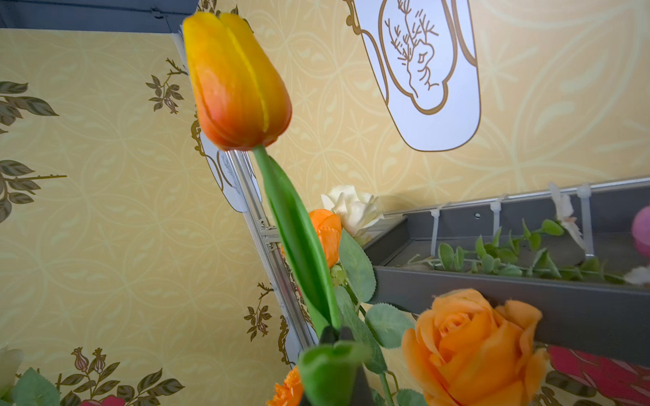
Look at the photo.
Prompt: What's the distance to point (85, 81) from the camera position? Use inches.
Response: 20.5 in.

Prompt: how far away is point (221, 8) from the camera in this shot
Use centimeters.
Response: 52.5 cm.

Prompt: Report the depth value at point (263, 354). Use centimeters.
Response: 70.0 cm.

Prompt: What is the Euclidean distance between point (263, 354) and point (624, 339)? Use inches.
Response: 29.2 in.

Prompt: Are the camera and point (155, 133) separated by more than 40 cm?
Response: Yes.

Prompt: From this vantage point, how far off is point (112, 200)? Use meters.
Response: 0.531 m.

